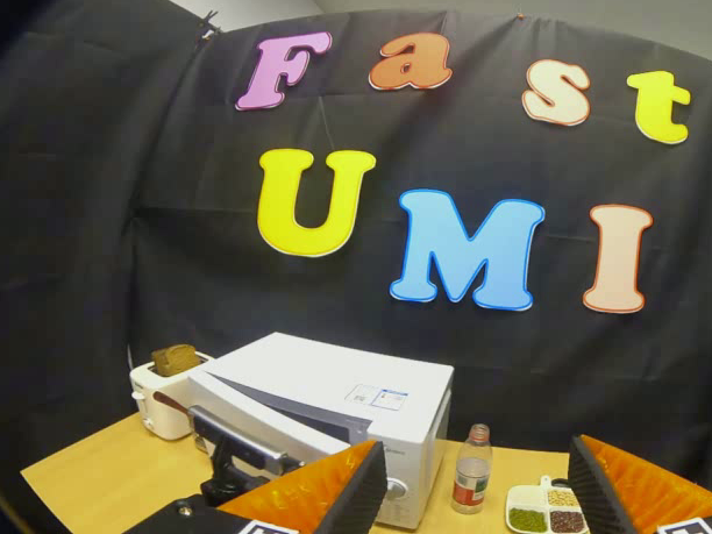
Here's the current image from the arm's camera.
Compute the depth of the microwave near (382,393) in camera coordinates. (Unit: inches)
It's roughly 22.2 in from the lens.

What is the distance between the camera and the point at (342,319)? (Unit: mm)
955 mm, roughly.

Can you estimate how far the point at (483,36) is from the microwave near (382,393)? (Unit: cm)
~105.1 cm

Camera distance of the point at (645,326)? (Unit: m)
Roughly 0.683 m.

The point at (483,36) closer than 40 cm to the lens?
Nope

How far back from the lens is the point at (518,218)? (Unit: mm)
Depth: 810 mm.

